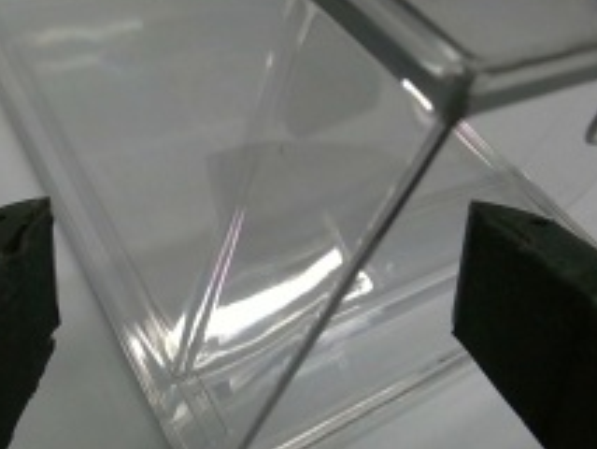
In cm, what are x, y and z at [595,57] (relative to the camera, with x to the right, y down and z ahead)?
(2.5, -1.4, 5.6)

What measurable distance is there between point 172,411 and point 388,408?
0.176ft

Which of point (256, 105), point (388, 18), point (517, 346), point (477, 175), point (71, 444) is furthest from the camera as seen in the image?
point (477, 175)

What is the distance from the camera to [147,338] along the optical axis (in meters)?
0.14

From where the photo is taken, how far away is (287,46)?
61mm

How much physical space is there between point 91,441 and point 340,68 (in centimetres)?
10.6

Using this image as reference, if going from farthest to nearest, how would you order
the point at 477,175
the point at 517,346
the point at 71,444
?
the point at 477,175 → the point at 71,444 → the point at 517,346

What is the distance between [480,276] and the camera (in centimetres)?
9.7

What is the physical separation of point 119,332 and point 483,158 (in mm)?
147

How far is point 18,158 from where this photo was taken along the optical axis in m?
0.17

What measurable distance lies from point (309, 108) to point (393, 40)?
15 mm

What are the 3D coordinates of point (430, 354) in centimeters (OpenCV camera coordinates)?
(3.4, 3.4, 17.0)

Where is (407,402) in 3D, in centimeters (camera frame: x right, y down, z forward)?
(2.6, 4.4, 15.9)

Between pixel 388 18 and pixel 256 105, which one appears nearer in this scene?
pixel 388 18

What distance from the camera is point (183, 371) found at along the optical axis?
14.3 centimetres

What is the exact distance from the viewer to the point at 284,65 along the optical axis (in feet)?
0.21

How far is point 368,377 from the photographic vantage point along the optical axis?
0.16 m

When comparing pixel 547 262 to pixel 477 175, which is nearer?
pixel 547 262

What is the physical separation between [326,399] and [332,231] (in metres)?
0.10

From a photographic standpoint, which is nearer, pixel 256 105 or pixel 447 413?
pixel 256 105

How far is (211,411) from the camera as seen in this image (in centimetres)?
13.9

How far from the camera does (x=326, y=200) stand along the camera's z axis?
64 millimetres

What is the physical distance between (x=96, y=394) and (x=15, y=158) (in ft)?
0.25
